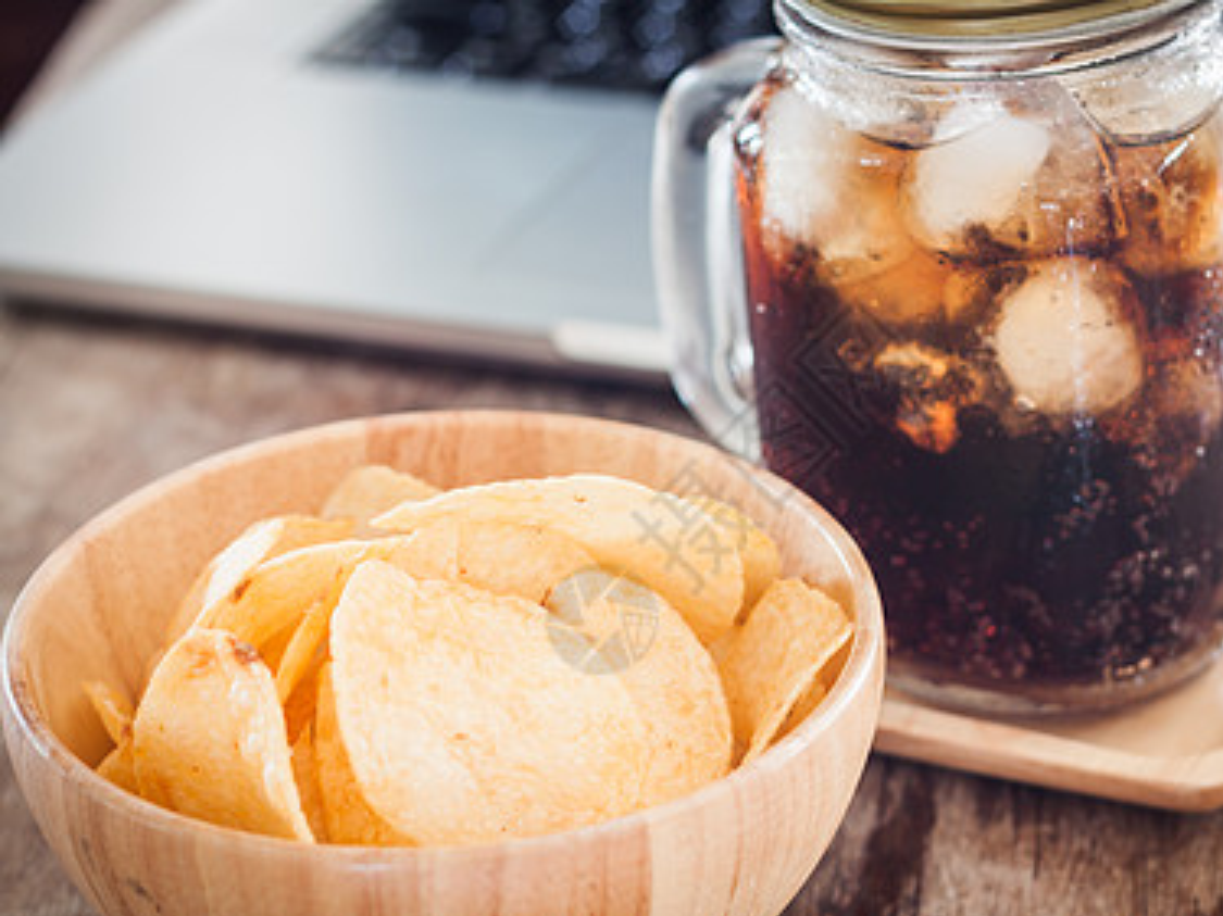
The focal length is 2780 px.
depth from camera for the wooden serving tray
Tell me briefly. 0.428 m from the camera.
